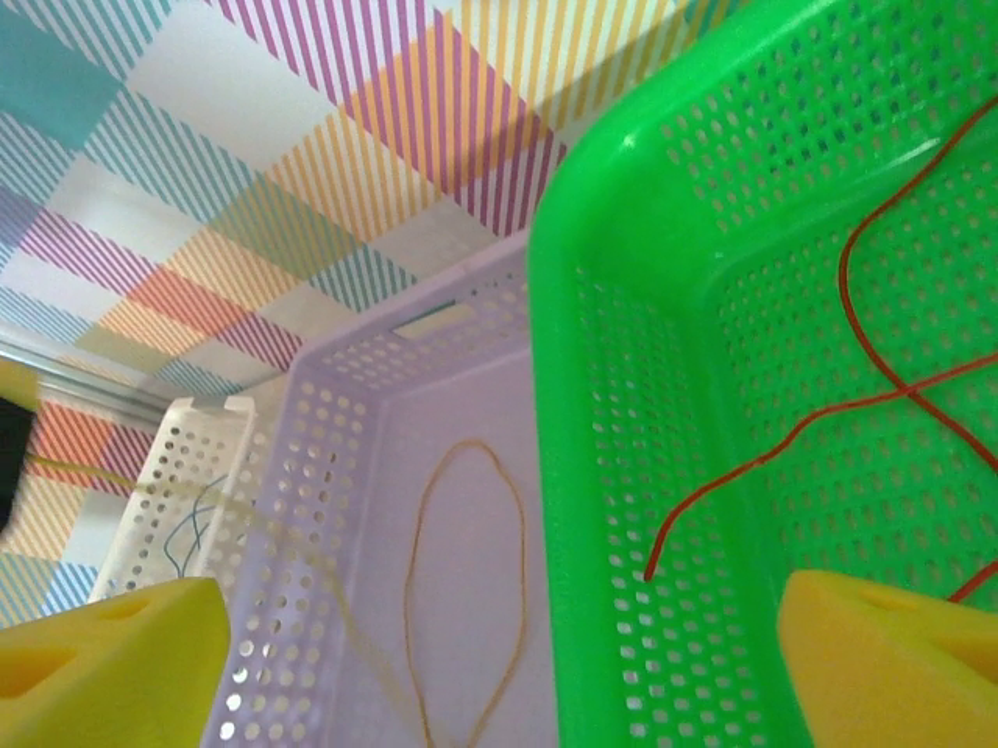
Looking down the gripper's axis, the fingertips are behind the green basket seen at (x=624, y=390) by 16.1 cm.
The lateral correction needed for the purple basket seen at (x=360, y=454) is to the left.
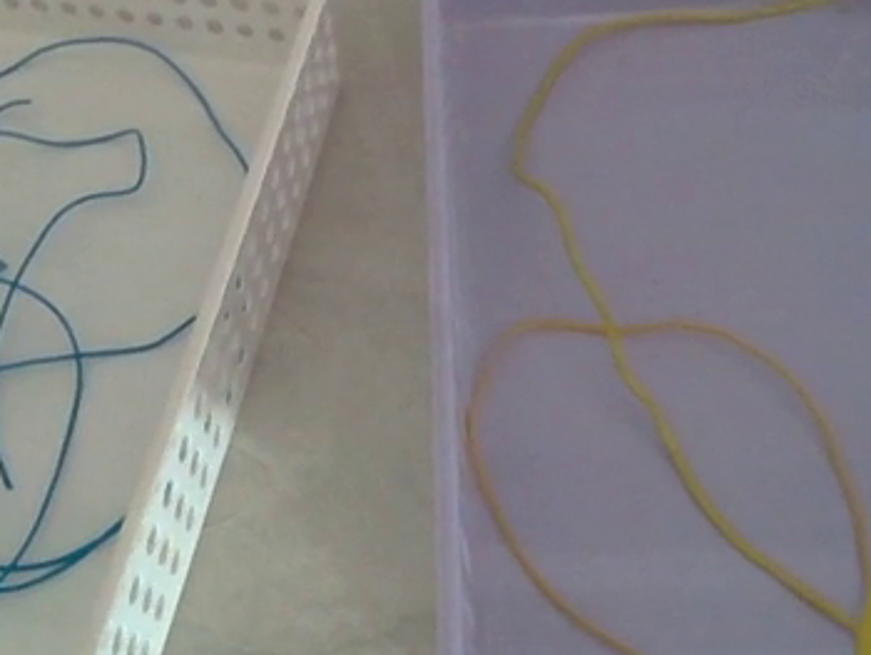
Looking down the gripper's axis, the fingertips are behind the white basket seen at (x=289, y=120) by 26.3 cm.
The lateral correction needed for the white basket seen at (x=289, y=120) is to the left.
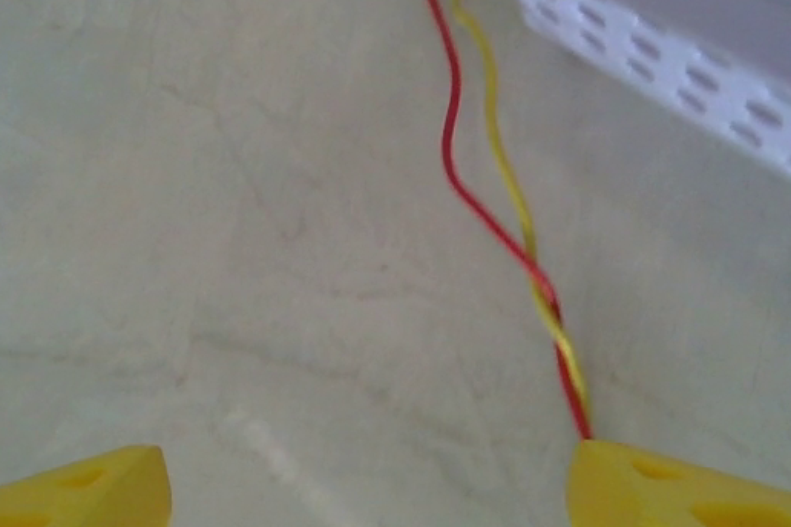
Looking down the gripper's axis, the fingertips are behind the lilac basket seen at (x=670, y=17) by 3.8 cm.
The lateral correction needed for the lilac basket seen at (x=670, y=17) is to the right.
